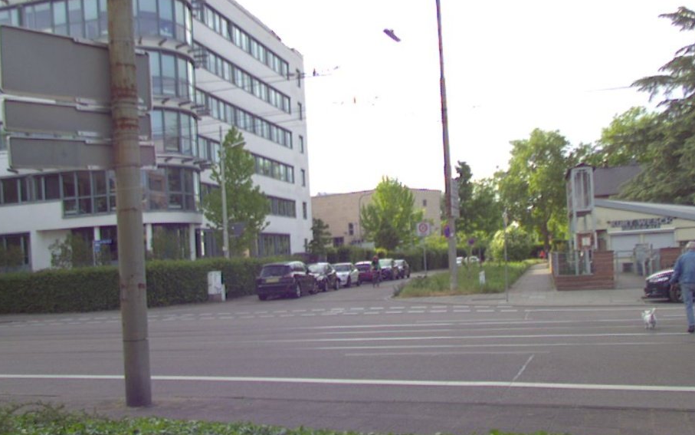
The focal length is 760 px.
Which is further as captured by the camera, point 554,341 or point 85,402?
point 554,341

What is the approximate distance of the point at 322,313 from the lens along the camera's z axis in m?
25.9

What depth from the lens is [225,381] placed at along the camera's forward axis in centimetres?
1158

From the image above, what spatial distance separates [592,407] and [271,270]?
26132 mm

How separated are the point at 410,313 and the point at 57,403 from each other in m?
15.6

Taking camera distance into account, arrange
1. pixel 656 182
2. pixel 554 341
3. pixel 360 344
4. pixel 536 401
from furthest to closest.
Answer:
pixel 656 182 → pixel 360 344 → pixel 554 341 → pixel 536 401

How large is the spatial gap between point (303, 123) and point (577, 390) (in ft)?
218

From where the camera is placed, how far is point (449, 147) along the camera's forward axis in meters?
31.3

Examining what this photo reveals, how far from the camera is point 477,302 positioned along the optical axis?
27.6 metres

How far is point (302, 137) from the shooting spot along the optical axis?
244 ft

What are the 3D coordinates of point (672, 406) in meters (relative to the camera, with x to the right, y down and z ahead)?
(3.56, 2.02, 8.59)

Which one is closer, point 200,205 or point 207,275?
point 207,275

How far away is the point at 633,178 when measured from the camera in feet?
258

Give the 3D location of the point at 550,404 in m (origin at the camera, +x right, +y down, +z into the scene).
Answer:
(2.36, 2.13, 9.02)

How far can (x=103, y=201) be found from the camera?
4077 cm

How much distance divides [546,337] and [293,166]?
5672 cm

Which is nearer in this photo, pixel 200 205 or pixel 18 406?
pixel 18 406

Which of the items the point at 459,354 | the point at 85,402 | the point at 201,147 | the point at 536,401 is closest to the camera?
the point at 536,401

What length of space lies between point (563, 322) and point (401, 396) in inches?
373

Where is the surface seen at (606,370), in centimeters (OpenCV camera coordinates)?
(365, 211, 1102)

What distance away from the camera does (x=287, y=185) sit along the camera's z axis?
227ft

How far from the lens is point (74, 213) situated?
44623 millimetres

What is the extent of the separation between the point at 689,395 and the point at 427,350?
18.3 feet
